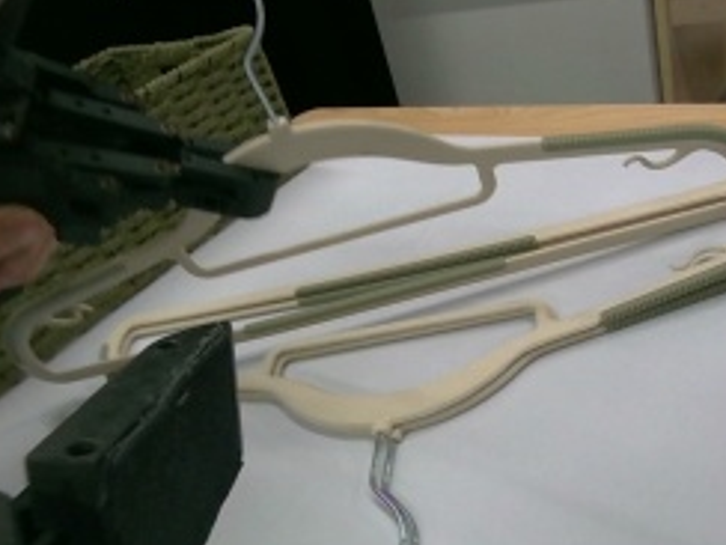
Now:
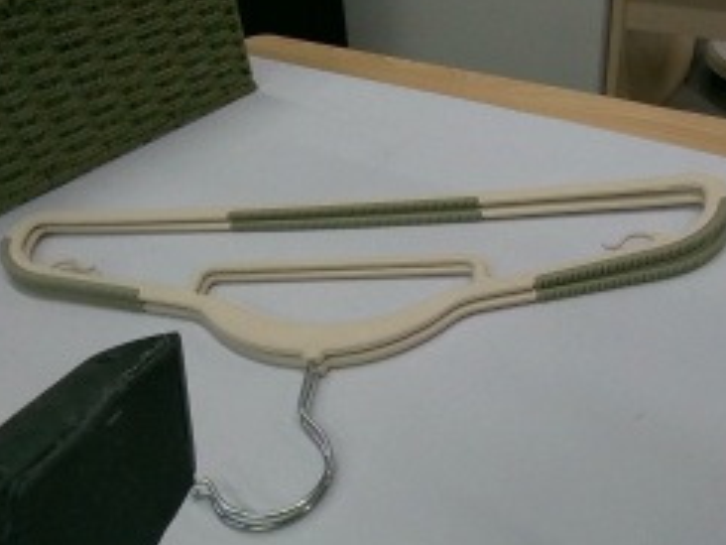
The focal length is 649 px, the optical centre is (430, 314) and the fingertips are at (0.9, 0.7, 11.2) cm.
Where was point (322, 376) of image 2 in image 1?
[398, 442]
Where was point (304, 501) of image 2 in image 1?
out of view
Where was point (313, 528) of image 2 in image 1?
out of view
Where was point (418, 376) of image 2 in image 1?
[489, 432]
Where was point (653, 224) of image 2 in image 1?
[723, 235]
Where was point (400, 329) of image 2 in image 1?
[467, 386]
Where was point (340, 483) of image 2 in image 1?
out of view
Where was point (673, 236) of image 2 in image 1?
out of view
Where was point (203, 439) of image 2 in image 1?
[285, 525]
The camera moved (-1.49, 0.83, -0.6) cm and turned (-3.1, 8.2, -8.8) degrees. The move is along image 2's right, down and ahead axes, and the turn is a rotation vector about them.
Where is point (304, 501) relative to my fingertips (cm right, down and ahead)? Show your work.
Same point in image 1: out of view, so can't triangulate
Depth: about 23.6 cm
Right of the camera = (x - centre x) * depth / focal length = (304 - 430) * 23.6 / 649 = -4.6 cm
Down from the camera = (y - centre y) * depth / focal length = (501 - 314) * 23.6 / 649 = 6.8 cm
From the fingertips = (right, down, depth) - fingertips = (-4.6, 6.8, 23.6) - (0.9, 0.7, 11.2) = (-5.5, 6.1, 12.4) cm
Between the fingers? no
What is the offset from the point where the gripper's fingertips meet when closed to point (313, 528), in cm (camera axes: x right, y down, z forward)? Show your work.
Same point in image 1: out of view, so can't triangulate
Depth: about 23.0 cm
Right of the camera = (x - centre x) * depth / focal length = (313 - 430) * 23.0 / 649 = -4.1 cm
Down from the camera = (y - centre y) * depth / focal length = (528 - 314) * 23.0 / 649 = 7.6 cm
From the fingertips = (right, down, depth) - fingertips = (-4.1, 7.6, 23.0) - (0.9, 0.7, 11.2) = (-5.0, 6.9, 11.8) cm
Between the fingers? no
